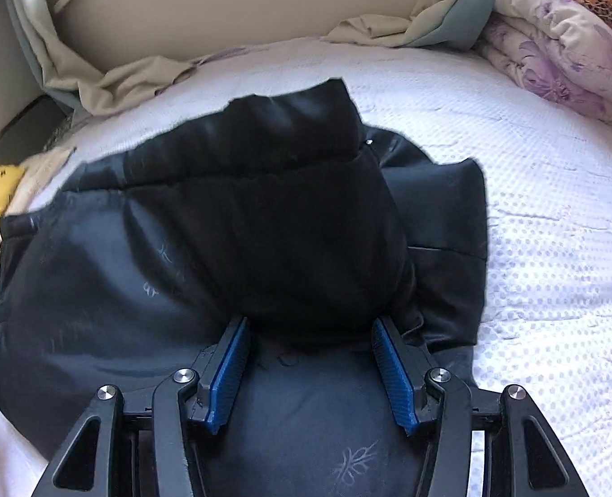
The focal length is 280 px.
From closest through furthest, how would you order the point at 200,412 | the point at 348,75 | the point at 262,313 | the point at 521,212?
the point at 200,412 < the point at 262,313 < the point at 521,212 < the point at 348,75

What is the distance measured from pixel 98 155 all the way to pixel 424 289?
0.582 meters

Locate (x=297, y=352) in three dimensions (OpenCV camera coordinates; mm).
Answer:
(-4, 43, 110)

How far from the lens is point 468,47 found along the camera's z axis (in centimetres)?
38.1

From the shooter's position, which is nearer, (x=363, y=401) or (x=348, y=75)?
(x=363, y=401)

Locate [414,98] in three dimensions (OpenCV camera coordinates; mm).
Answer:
(126, -176, 273)

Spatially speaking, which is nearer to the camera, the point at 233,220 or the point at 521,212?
the point at 233,220

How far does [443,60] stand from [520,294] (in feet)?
1.459

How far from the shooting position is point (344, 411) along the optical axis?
0.287 feet

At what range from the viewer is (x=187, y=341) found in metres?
0.106

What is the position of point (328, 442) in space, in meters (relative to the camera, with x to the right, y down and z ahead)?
(0.008, 0.067, 0.079)

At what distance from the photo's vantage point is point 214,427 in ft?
0.205

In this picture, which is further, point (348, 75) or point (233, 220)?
point (348, 75)

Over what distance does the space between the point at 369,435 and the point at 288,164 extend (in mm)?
97

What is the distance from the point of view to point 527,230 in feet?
0.478

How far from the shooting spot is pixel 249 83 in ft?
1.353

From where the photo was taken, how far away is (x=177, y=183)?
0.352ft

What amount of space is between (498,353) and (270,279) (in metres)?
0.121

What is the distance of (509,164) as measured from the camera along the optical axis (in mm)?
183

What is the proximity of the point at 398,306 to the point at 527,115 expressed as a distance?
0.328 meters

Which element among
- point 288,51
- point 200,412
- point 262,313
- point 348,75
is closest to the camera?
point 200,412

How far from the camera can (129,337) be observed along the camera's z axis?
10.2 cm

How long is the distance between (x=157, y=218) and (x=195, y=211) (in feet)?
0.071
